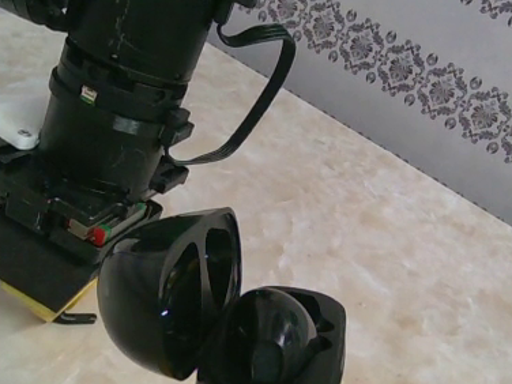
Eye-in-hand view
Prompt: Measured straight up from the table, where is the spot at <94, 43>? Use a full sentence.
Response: Measured up from the table, the spot at <94, 43> is at 16.4 cm.

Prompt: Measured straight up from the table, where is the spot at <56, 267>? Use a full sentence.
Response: Measured up from the table, the spot at <56, 267> is at 6.3 cm.

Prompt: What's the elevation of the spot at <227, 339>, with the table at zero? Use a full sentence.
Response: Relative to the table, the height of the spot at <227, 339> is 19.8 cm.

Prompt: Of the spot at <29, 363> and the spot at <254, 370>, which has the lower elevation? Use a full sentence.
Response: The one that's lower is the spot at <29, 363>.

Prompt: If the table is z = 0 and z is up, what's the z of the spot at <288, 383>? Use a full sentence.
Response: The spot at <288, 383> is 20.1 cm above the table.

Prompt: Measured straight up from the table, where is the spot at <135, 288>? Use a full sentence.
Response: Relative to the table, the height of the spot at <135, 288> is 20.3 cm.

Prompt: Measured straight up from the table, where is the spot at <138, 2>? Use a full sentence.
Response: The spot at <138, 2> is 18.5 cm above the table.

